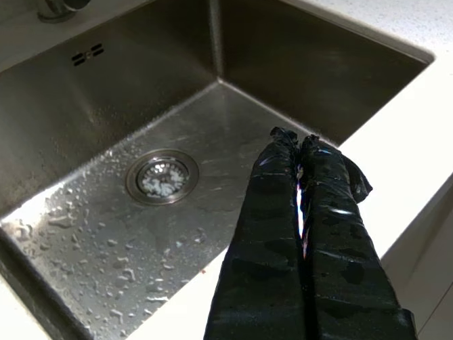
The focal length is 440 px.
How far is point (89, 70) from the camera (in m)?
0.636
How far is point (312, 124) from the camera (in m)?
0.746
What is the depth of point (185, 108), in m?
0.799
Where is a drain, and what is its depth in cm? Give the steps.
Location: (162, 172)
Edges: (125, 177), (198, 177)
Apparent span = 198 - 125 = 73 px
Real span: about 11.4 cm
Depth = focal length * real span / apparent span = 440 * 11.4 / 73 = 68.7 cm
